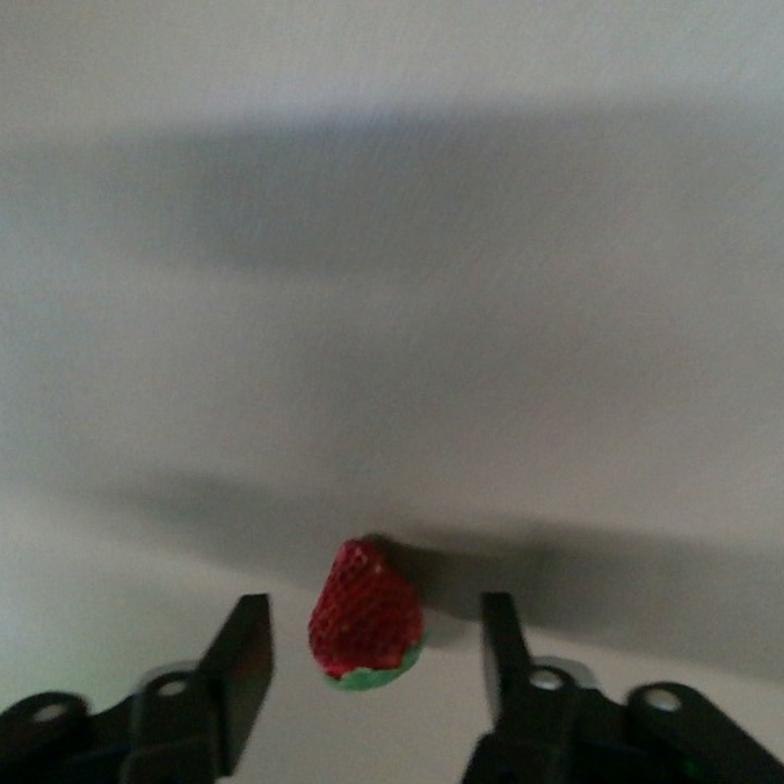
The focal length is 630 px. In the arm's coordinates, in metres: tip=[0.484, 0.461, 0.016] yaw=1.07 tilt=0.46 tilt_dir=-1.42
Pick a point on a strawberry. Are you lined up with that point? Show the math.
Strawberry: at (368, 619)
Where the gripper would land: (375, 624)
Gap right in the picture ≈ 0.000 m
Gap up in the picture ≈ 0.004 m
Picture right, in the arm's axes = (cos(yaw), sin(yaw)) = (cos(1.07), sin(1.07)) = (0.480, 0.877)
Picture up, in the arm's axes = (-sin(yaw), cos(yaw)) = (-0.877, 0.480)
Move = gap right × picture right + gap up × picture up = 0.000 × (0.480, 0.877) + 0.004 × (-0.877, 0.480) = (-0.004, 0.002) m
Target = tip + move = (0.484, 0.461) + (-0.004, 0.002) = (0.480, 0.463) m
Distance to move = √((-0.004)² + 0.002²) = 0.004 m
Lined up (within 0.02 m)? 0.004 < 0.02, so yes
